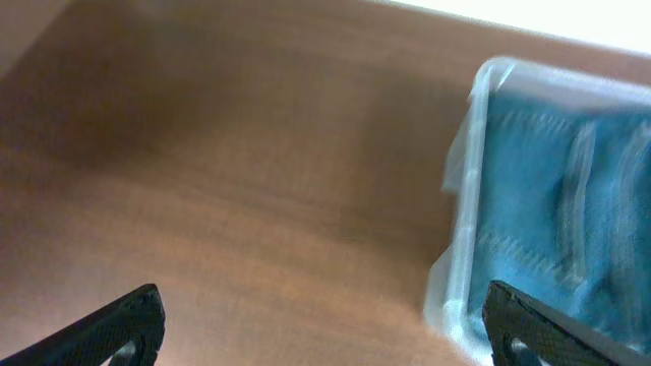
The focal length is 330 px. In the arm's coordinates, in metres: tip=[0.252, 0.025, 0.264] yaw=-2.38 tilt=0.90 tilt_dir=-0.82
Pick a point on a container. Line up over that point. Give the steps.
Container: at (577, 90)
Spot straight below the gripper: (320, 328)
Offset right in the image ≈ 0.254 m
Offset up in the image ≈ 0.216 m
Image right, in the arm's axes = (cos(yaw), sin(yaw)) = (cos(-2.38), sin(-2.38)) = (-0.724, -0.690)
Image up, in the arm's axes = (-sin(yaw), cos(yaw)) = (0.690, -0.724)
Move = offset right × image right + offset up × image up = 0.254 × (-0.724, -0.690) + 0.216 × (0.690, -0.724) = (-0.035, -0.332) m
Goal = tip + move = (0.252, 0.025) + (-0.035, -0.332) = (0.217, -0.307) m
Distance to move = √((-0.035)² + (-0.332)²) = 0.334 m
Already lined up (within 0.02 m)? 0.334 ≥ 0.02, so no
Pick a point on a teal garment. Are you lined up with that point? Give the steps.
Teal garment: at (564, 227)
Spot straight below the gripper: (320, 328)
Offset right in the image ≈ 0.201 m
Offset up in the image ≈ 0.075 m
Image right, in the arm's axes = (cos(yaw), sin(yaw)) = (cos(-2.38), sin(-2.38)) = (-0.724, -0.690)
Image up, in the arm's axes = (-sin(yaw), cos(yaw)) = (0.690, -0.724)
Move = offset right × image right + offset up × image up = 0.201 × (-0.724, -0.690) + 0.075 × (0.690, -0.724) = (-0.094, -0.193) m
Goal = tip + move = (0.252, 0.025) + (-0.094, -0.193) = (0.158, -0.168) m
Distance to move = √((-0.094)² + (-0.193)²) = 0.215 m
Lined up (within 0.02 m)? 0.215 ≥ 0.02, so no
